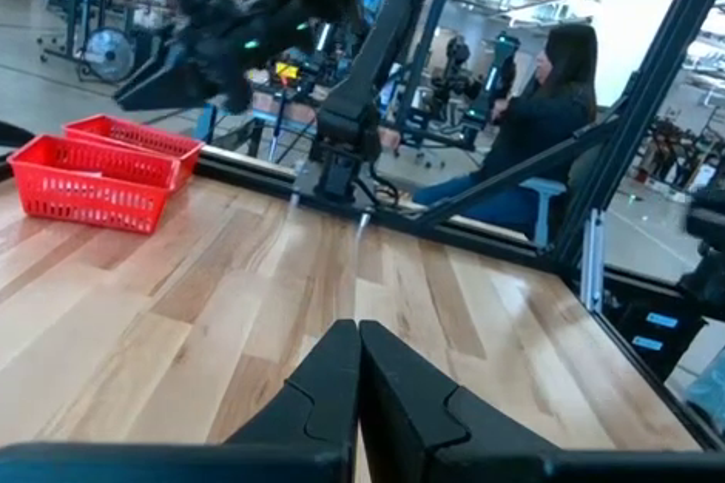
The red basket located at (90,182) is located 446 mm from the end effector's fingertips.
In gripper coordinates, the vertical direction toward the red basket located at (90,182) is down.
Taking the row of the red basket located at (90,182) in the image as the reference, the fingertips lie below it.
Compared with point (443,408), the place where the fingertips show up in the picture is higher.
